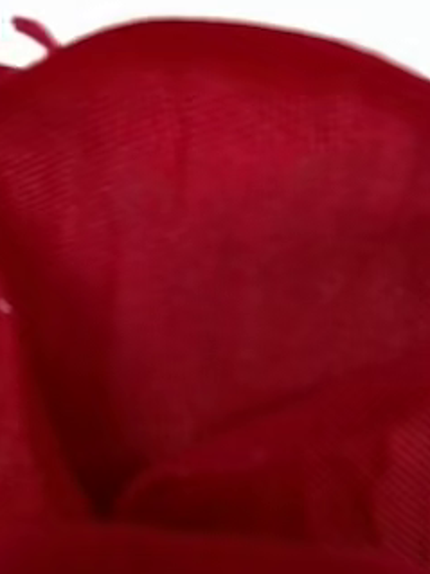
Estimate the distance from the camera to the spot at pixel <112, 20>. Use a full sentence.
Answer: The spot at pixel <112, 20> lies at roughly 23.4 cm from the camera.
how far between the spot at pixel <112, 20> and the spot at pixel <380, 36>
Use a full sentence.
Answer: The segment joining the spot at pixel <112, 20> and the spot at pixel <380, 36> has a length of 9.2 cm.
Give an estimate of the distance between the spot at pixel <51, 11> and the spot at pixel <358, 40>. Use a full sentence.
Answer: In the real scene, the spot at pixel <51, 11> and the spot at pixel <358, 40> are separated by 10.5 cm, point to point.
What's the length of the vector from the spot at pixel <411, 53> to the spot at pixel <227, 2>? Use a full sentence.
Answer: As the crow flies, the spot at pixel <411, 53> to the spot at pixel <227, 2> is 6.6 cm.
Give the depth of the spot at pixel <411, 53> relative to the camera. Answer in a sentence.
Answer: The distance between the camera and the spot at pixel <411, 53> comes out to 24.8 cm.
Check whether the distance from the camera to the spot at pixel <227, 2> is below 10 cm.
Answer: No
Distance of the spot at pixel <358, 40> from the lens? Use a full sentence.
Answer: The spot at pixel <358, 40> lies at roughly 24.5 cm from the camera.
